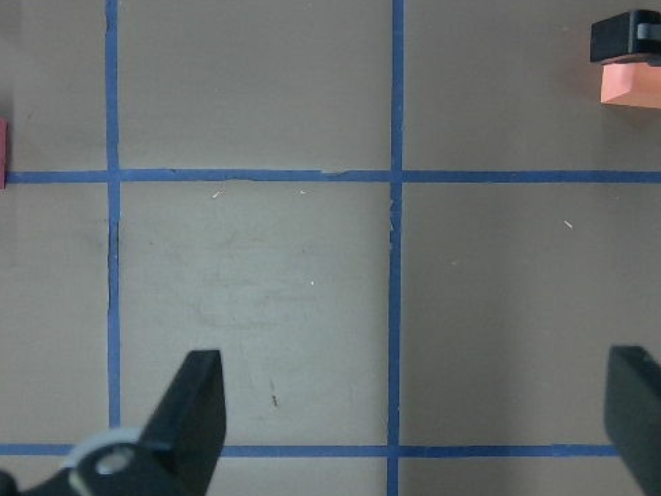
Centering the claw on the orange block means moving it eighteen centimetres to the right and six centimetres up.
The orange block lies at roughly forty-eight centimetres from the camera.
